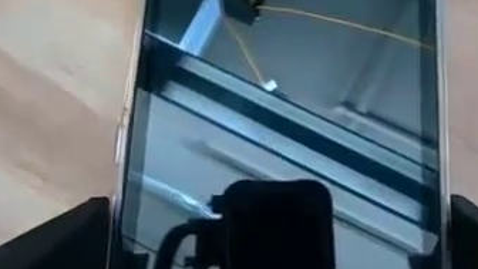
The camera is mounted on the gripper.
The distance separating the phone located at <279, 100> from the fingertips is 3.2cm.
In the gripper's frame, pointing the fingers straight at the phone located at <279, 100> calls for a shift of 0.1cm right and 2.4cm up.
